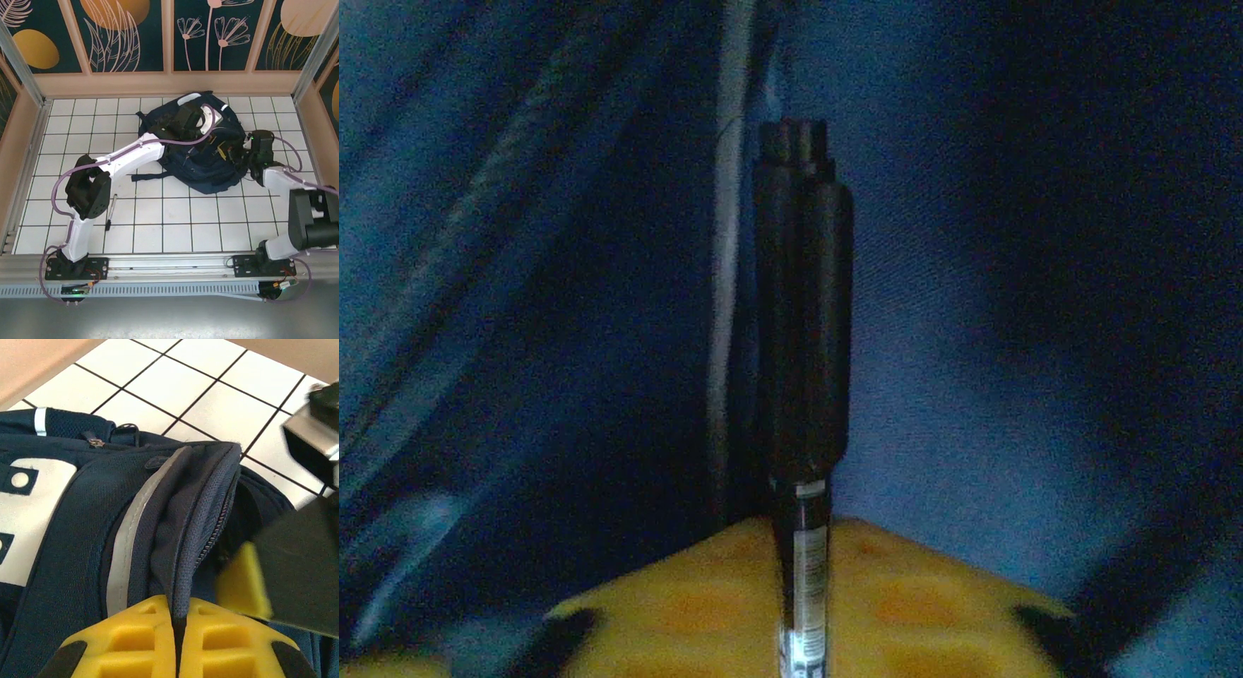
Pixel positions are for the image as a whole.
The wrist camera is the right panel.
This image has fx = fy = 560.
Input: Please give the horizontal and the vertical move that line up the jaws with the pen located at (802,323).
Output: left 0.0 cm, then up 4.1 cm
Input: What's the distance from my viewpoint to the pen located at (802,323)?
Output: 7.5 cm
